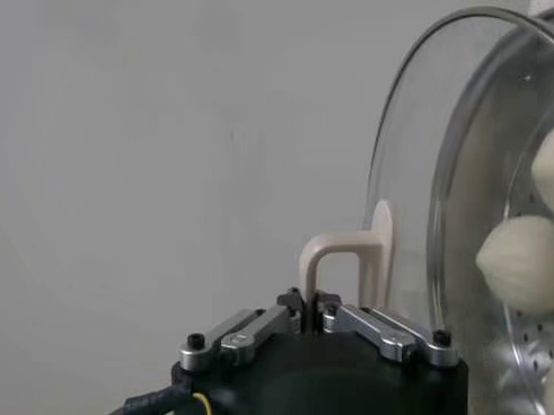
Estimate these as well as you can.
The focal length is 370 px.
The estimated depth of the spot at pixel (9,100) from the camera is 580 mm.
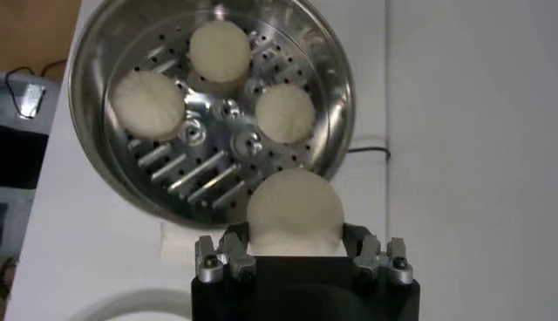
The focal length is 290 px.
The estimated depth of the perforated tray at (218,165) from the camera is 375 mm.
